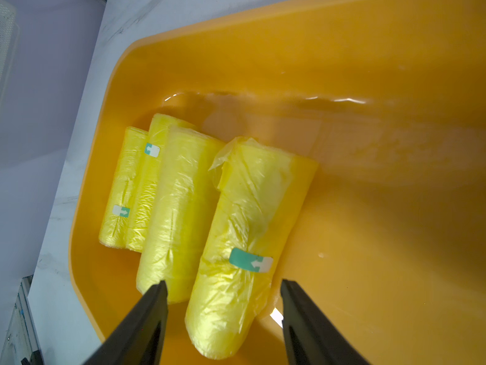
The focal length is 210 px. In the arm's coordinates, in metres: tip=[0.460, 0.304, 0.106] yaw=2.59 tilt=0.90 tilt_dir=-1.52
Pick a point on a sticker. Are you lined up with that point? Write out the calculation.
Sticker: pixel (249, 262)
Where the gripper would land if it went straight down: (266, 276)
Gap right in the image ≈ -0.006 m
Gap up in the image ≈ 0.009 m
Image right, in the arm's axes = (cos(yaw), sin(yaw)) = (cos(2.59), sin(2.59)) = (-0.852, 0.524)
Image up, in the arm's axes = (-sin(yaw), cos(yaw)) = (-0.524, -0.852)
Move = gap right · image right + gap up · image up = -0.006 · (-0.852, 0.524) + 0.009 · (-0.524, -0.852) = (0.000, -0.011) m
New position = tip + move = (0.460, 0.304) + (0.000, -0.011) = (0.460, 0.293) m
Distance to move = √(0.000² + (-0.011)²) = 0.011 m
Lined up (within 0.02 m)? 0.011 < 0.02, so yes
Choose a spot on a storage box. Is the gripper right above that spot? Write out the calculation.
Storage box: pixel (393, 234)
Where the gripper would land if it went straight down: (266, 276)
Gap right in the image ≈ 0.069 m
Gap up in the image ≈ 0.025 m
Image right, in the arm's axes = (cos(yaw), sin(yaw)) = (cos(2.59), sin(2.59)) = (-0.852, 0.524)
Image up, in the arm's axes = (-sin(yaw), cos(yaw)) = (-0.524, -0.852)
Move = gap right · image right + gap up · image up = 0.069 · (-0.852, 0.524) + 0.025 · (-0.524, -0.852) = (-0.072, 0.015) m
New position = tip + move = (0.460, 0.304) + (-0.072, 0.015) = (0.388, 0.319) m
Distance to move = √((-0.072)² + 0.015²) = 0.074 m
Lined up (within 0.02 m)? 0.074 ≥ 0.02, so no
